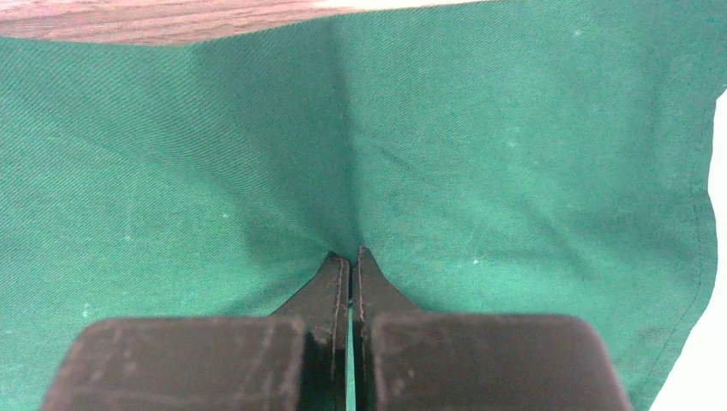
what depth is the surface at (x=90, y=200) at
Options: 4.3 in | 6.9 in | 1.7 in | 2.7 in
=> 4.3 in
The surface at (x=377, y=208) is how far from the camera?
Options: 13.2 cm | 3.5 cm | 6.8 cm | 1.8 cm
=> 13.2 cm
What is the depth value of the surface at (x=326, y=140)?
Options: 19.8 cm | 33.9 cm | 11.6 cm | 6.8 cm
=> 11.6 cm
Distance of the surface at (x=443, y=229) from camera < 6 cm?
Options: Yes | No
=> No
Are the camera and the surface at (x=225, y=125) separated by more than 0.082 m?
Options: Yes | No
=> Yes
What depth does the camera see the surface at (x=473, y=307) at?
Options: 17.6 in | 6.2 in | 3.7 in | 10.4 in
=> 6.2 in
